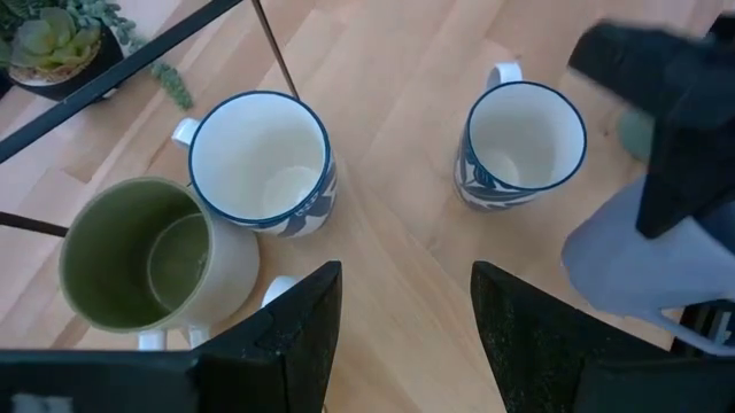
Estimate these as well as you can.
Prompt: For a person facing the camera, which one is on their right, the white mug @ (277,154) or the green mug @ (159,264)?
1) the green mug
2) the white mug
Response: 1

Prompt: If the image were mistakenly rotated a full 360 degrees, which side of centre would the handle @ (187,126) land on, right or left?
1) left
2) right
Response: 1

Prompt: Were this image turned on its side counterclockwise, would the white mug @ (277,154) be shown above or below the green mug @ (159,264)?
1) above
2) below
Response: 1

